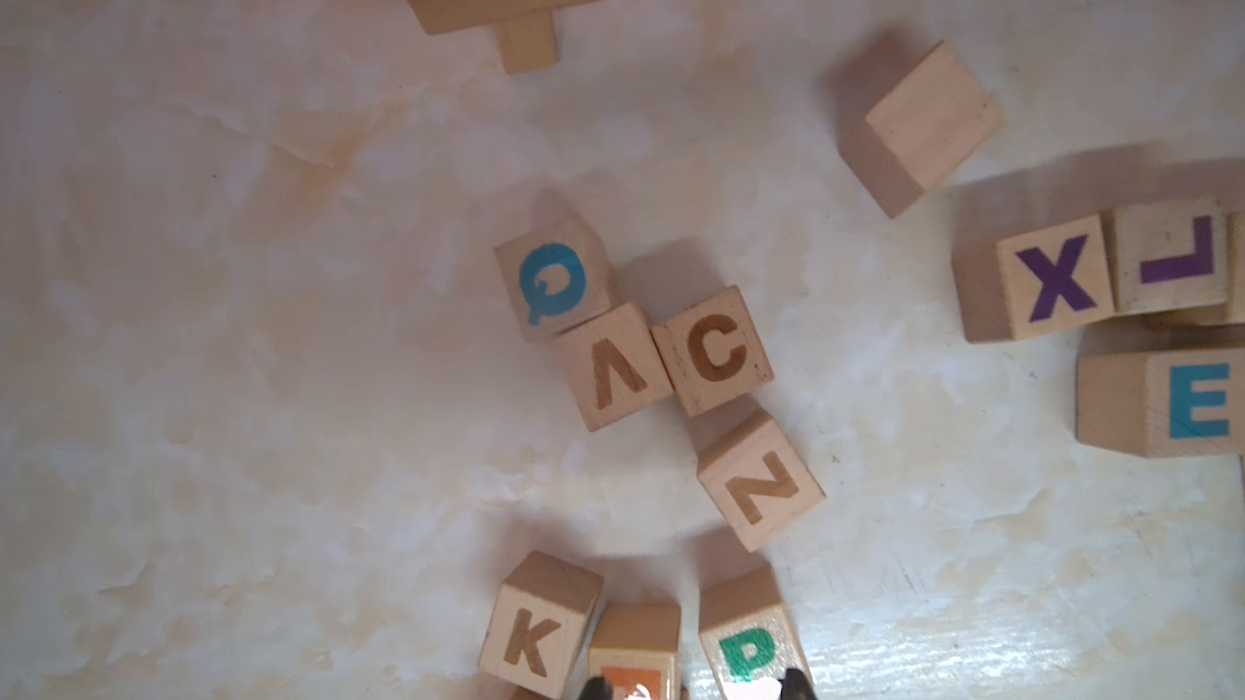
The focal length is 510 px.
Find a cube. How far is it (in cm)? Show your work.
Position in the image: (548, 594)
Opposite edges: (494, 605), (584, 640)
Size in the image = √((584 − 494)² + (640 − 605)²) = 97 px
Actual size ≈ 3.1 cm
Distance = focal length × actual size / size in the image = 510 × 3.1 / 97 = 16.3 cm
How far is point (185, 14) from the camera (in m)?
0.188
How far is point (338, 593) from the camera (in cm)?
20.2
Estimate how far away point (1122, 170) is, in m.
0.171
